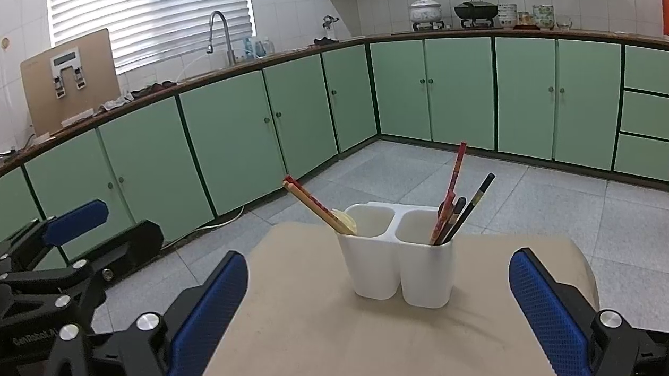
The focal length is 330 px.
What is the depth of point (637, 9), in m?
1.402
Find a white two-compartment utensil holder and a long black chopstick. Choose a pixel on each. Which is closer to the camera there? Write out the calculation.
White two-compartment utensil holder: at (388, 253), depth ≈ 38.7 cm
Long black chopstick: at (482, 189), depth ≈ 30.6 cm
Comparison: 30.6 < 38.7
Closer to the camera: long black chopstick
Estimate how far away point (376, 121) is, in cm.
249.3
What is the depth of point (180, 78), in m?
1.767
